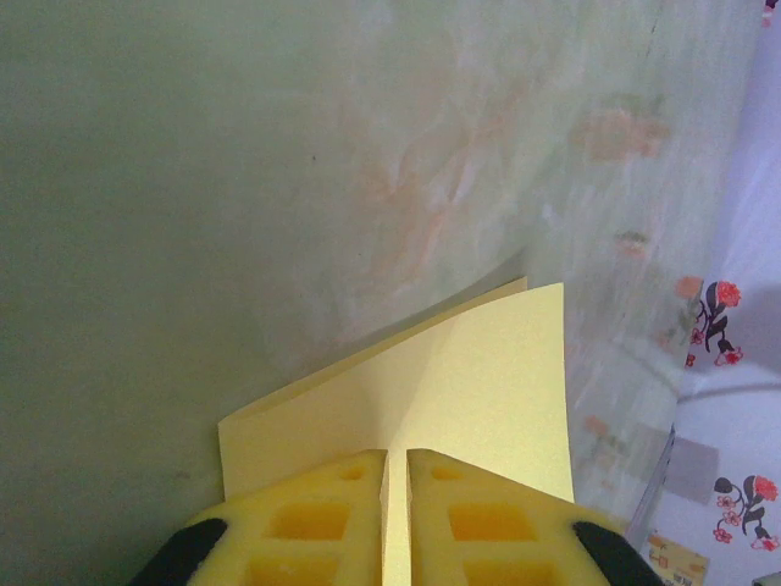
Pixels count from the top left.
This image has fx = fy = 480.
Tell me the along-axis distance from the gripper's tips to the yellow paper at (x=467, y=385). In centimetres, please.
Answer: 2.6 cm forward.
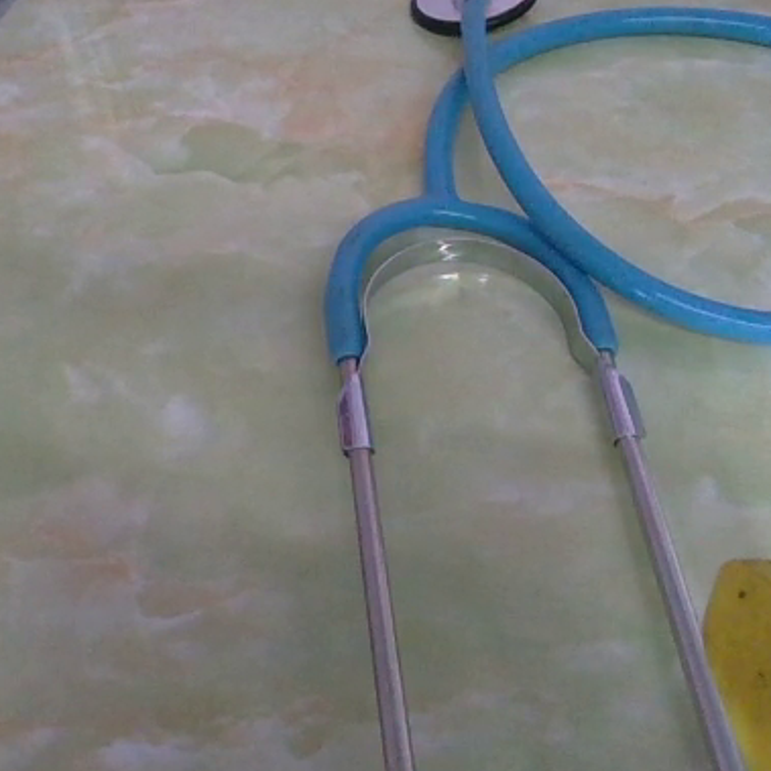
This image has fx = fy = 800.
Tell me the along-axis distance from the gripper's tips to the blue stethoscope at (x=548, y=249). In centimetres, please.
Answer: 11.8 cm forward.
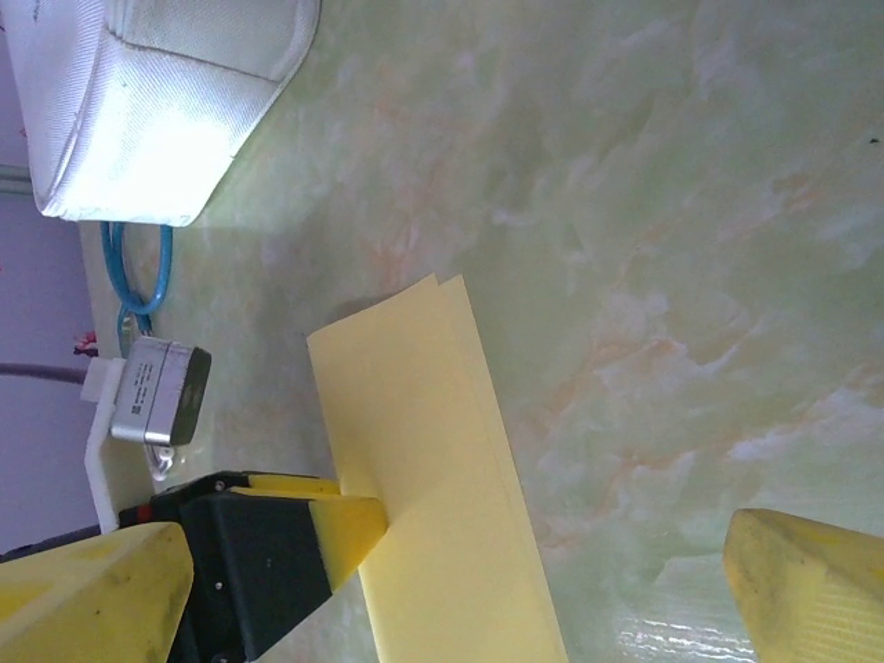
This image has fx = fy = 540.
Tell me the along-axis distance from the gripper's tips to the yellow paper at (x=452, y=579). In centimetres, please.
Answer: 8.9 cm forward.
